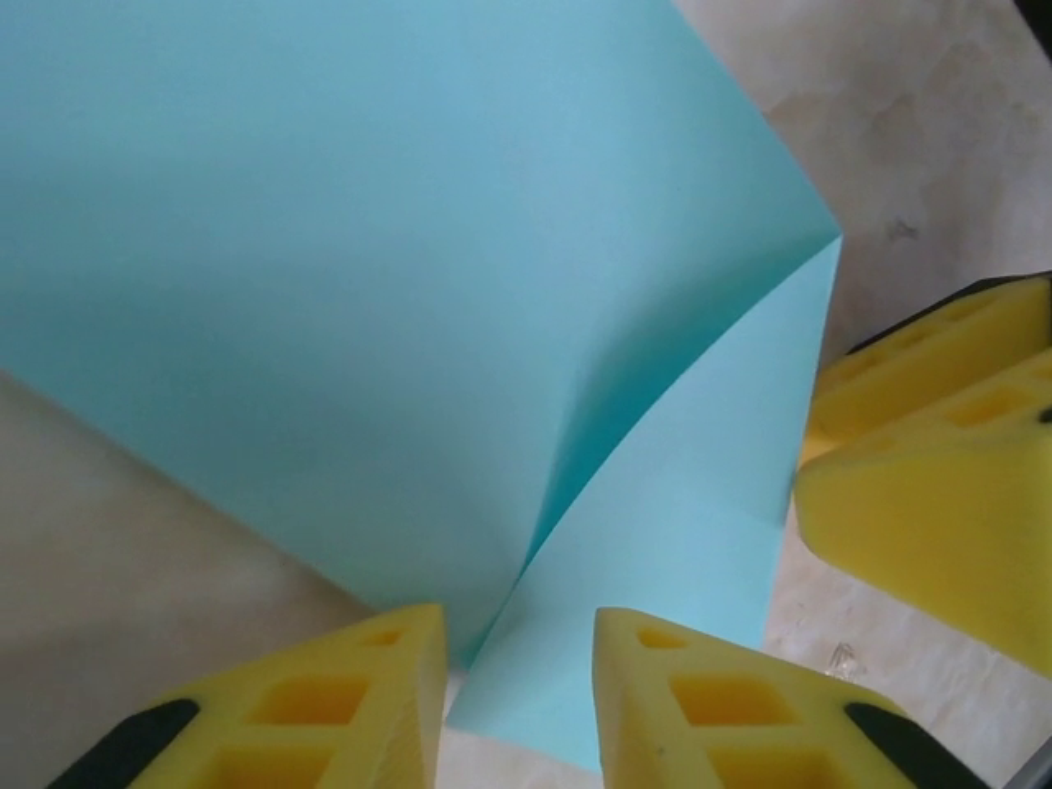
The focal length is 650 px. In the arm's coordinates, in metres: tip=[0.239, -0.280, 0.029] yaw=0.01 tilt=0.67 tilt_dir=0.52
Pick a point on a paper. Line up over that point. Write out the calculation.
Paper: pixel (392, 270)
Going straight down, the gripper lands at: (471, 600)
Gap right in the picture ≈ -0.011 m
Gap up in the picture ≈ 0.052 m
Picture right, in the arm's axes = (cos(yaw), sin(yaw)) = (cos(0.01), sin(0.01)) = (1.000, 0.010)
Picture up, in the arm's axes = (-sin(yaw), cos(yaw)) = (-0.010, 1.000)
Move = gap right * picture right + gap up * picture up = -0.011 * (1.000, 0.010) + 0.052 * (-0.010, 1.000) = (-0.012, 0.052) m
Goal = tip + move = (0.239, -0.280) + (-0.012, 0.052) = (0.227, -0.228) m
Length of the move = sqrt((-0.012)^2 + 0.052^2) = 0.053 m
Lined up before the move (within 0.02 m)? 0.053 >= 0.02, so no
